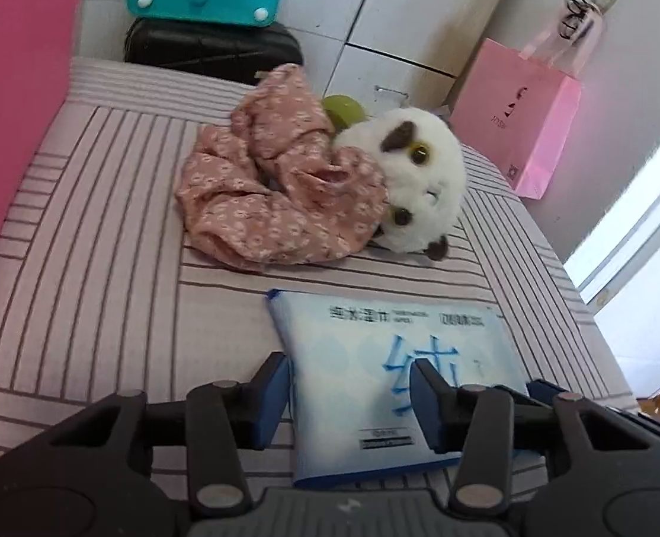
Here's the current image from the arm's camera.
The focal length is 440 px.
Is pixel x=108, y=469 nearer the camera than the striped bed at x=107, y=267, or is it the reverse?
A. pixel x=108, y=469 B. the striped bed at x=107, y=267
A. pixel x=108, y=469
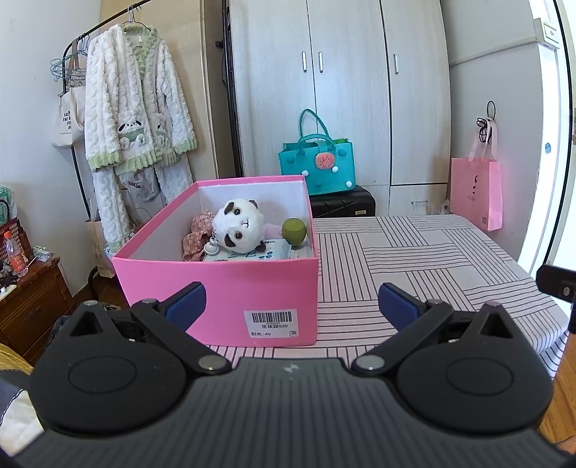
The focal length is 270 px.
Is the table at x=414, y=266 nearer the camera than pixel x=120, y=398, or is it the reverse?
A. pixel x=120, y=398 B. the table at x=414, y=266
A. pixel x=120, y=398
